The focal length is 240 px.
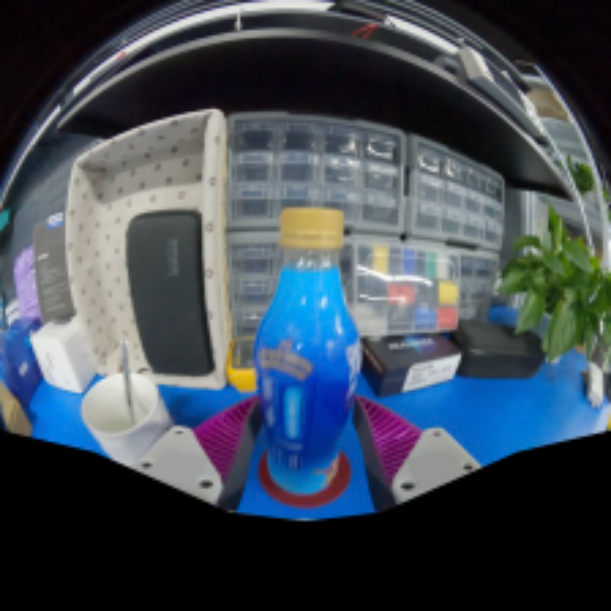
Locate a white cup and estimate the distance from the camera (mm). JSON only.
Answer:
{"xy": [121, 410], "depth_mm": 160}

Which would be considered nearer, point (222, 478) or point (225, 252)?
point (222, 478)

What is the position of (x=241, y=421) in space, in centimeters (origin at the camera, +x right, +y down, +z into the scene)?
(-3.4, 6.1, 11.1)

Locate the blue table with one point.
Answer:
[519,410]

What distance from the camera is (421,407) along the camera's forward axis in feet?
0.881

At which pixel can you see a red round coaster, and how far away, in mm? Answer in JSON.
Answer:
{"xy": [304, 500], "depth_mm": 154}

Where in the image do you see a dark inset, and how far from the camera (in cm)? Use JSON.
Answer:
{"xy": [159, 252], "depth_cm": 22.6}

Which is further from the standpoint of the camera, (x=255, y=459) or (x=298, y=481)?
(x=255, y=459)

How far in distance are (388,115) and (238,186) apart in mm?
338

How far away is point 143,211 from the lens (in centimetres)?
26.8

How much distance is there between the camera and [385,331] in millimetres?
335

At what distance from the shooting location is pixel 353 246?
1.076 feet

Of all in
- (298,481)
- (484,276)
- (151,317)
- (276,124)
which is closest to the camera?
(298,481)

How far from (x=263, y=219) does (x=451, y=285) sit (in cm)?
31.7

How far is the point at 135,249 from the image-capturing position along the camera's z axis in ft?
0.716

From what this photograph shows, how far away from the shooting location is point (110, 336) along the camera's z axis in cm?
31.3

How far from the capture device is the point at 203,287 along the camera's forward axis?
0.258 m

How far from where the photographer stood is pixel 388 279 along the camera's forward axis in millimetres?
329

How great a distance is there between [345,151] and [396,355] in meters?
0.306

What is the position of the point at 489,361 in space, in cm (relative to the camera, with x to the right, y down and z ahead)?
(29.5, 9.3, 29.0)

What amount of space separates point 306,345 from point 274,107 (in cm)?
47.8

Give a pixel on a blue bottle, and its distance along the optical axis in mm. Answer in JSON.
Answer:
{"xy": [306, 355], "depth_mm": 97}

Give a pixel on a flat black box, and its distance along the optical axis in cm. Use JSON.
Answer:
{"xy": [415, 361], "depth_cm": 28.6}
